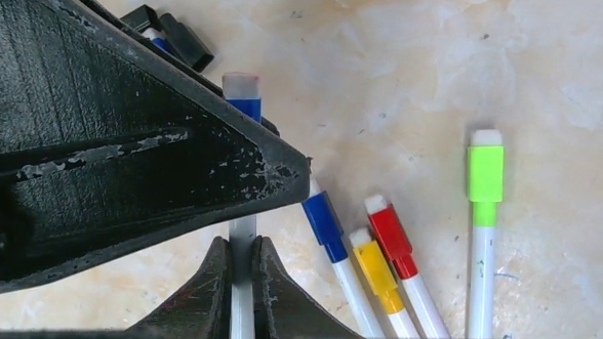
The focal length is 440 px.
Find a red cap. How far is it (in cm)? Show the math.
Pixel: (393, 240)
Edge pixels: (379, 211), (410, 276)
Span in pixels = √((410 − 379)² + (276 − 211)²) = 72 px
Real span ≈ 3.3 cm
Distance = focal length × real span / span in pixels = 440 × 3.3 / 72 = 20.2 cm
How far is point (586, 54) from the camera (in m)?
0.183
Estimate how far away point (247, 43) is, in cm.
22.9
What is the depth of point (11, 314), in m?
0.290
